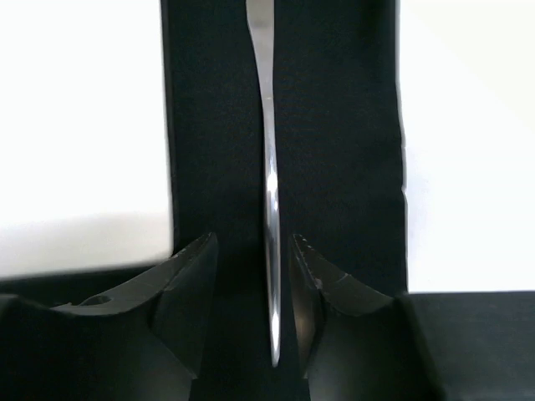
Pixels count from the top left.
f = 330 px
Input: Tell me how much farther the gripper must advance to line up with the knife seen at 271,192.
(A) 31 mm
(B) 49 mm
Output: A
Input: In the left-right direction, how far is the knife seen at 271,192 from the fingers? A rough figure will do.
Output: 7 mm right
